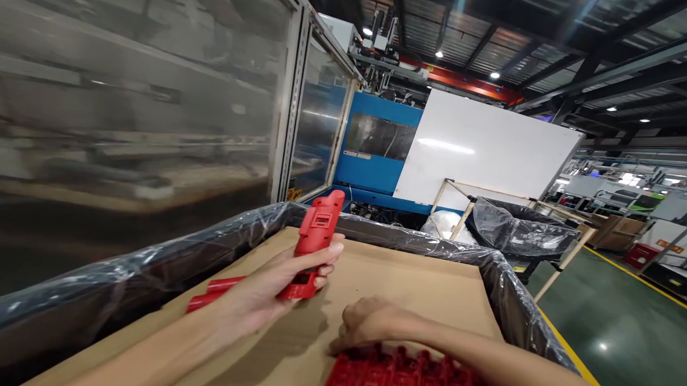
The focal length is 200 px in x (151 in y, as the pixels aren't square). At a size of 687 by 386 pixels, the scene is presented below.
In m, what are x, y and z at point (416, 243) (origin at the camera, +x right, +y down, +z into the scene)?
(0.187, 0.182, 0.510)

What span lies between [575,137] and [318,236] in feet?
6.45

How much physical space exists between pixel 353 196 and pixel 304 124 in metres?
0.79

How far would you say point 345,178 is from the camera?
1.83 m

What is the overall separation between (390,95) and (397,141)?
25.02 inches

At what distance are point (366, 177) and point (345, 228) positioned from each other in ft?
3.84

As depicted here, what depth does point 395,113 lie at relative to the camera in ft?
4.72

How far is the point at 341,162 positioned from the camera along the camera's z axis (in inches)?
66.95

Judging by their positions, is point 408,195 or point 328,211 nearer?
point 328,211

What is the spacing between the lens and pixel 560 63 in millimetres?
5051

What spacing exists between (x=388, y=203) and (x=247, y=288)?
1534mm

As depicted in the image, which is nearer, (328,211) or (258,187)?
(328,211)

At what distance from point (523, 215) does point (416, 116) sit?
1425 mm

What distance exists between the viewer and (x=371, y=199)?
5.653 feet

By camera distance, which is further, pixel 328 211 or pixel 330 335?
pixel 330 335

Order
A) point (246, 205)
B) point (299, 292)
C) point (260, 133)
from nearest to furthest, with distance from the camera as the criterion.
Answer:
point (299, 292) → point (246, 205) → point (260, 133)

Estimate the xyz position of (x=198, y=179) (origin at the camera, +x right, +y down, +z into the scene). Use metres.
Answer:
(-0.404, -0.052, 0.839)

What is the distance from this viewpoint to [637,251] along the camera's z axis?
7.711ft

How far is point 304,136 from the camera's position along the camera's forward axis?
166.1 cm

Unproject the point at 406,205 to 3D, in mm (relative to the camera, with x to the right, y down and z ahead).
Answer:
(504, 145, 1639)

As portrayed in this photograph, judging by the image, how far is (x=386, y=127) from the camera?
63.28 inches

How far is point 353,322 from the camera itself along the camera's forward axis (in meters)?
0.27

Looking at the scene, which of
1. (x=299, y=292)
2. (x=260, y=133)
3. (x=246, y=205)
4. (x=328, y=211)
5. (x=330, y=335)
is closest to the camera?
(x=299, y=292)
